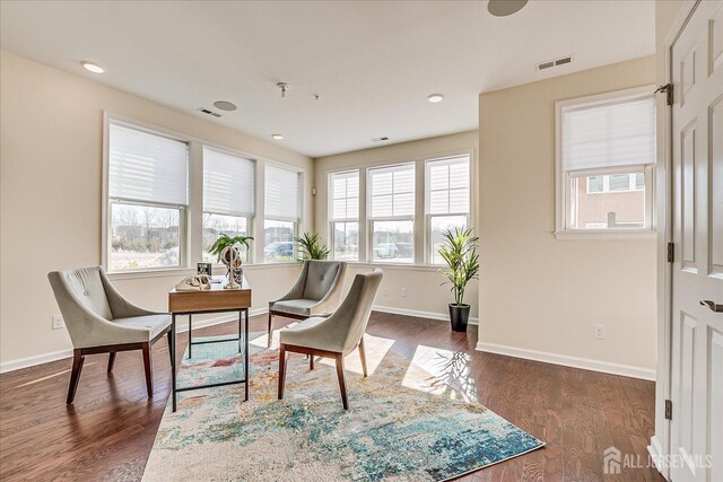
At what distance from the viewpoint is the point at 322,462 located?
162 centimetres

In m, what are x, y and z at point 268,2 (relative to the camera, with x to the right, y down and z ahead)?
(-0.60, -1.55, 2.11)

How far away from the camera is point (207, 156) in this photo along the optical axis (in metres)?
4.34

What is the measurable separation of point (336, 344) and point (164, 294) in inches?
108

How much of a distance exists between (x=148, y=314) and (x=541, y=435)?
3.01 metres

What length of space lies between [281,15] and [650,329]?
12.2 feet

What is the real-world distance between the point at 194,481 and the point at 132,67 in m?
3.29

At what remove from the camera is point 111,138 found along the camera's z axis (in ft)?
11.2

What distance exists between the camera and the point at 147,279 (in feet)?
12.1

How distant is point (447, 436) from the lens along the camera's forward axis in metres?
1.84

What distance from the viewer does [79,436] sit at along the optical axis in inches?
72.4

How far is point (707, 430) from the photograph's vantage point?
1.20m

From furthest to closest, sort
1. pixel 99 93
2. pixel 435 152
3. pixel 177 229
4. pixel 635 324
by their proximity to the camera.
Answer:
1. pixel 435 152
2. pixel 177 229
3. pixel 99 93
4. pixel 635 324

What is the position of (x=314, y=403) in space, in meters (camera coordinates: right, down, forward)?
(-0.32, 1.10, 2.21)

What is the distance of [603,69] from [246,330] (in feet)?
12.0

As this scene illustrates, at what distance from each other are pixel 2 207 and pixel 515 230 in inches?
179

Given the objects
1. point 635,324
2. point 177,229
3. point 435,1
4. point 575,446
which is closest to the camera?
point 575,446

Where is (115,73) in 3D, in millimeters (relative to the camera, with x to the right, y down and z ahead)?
(-2304, -1568, 3055)

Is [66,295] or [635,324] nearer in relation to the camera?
[66,295]

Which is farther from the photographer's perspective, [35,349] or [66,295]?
[35,349]

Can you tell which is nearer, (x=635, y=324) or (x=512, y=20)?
(x=512, y=20)

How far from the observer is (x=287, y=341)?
226 cm

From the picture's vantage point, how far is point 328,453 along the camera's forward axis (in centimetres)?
169
